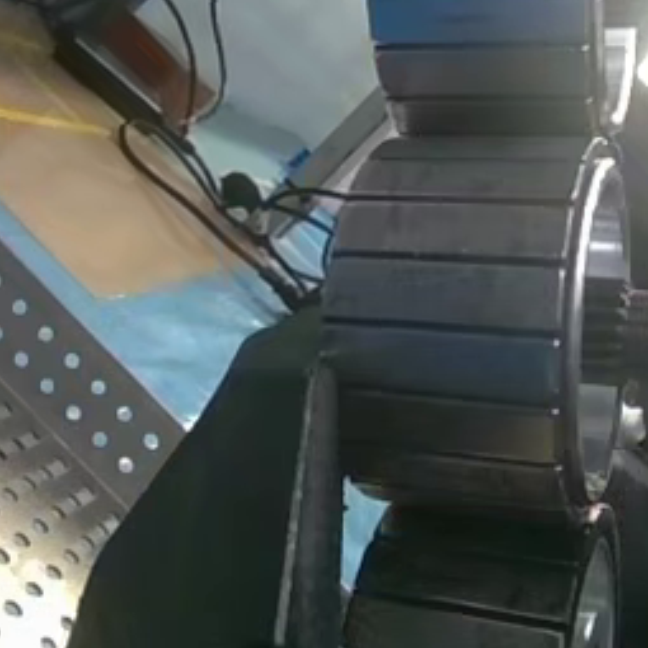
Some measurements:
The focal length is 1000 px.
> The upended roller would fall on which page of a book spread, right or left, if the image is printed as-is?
Right.
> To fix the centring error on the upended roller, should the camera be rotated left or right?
Right.
